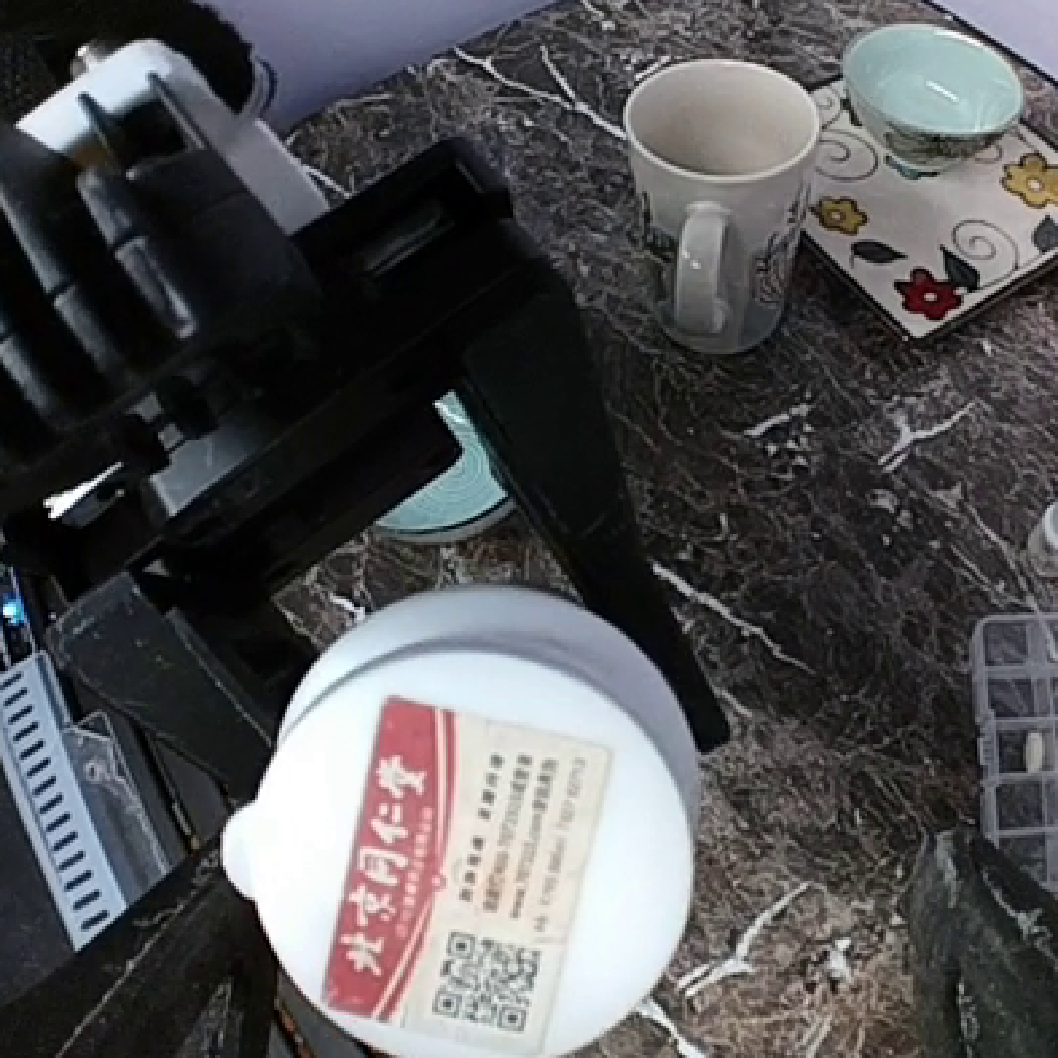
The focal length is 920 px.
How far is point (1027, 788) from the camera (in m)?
0.358
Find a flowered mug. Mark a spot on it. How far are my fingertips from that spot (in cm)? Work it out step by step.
Where the fingertips would meet: pixel (593, 887), depth ≈ 9.4 cm
Flowered mug: pixel (718, 130), depth ≈ 44.6 cm
Ahead = object depth − fingertip depth = 44.6 − 9.4 = 35.2 cm
Right of the fingertips ≈ 6.4 cm
Down from the fingertips ≈ -19.8 cm
Total distance = √(ahead² + right² + down²) = √(35.2² + 6.4² + (-19.8)²) = 40.9 cm
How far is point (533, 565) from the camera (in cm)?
44.2
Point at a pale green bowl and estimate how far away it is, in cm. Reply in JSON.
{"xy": [933, 89], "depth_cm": 55.1}
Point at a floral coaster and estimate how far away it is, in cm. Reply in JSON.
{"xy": [933, 245], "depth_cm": 52.4}
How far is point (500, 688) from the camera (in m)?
0.075
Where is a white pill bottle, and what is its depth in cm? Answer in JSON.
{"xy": [457, 849], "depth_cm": 7.2}
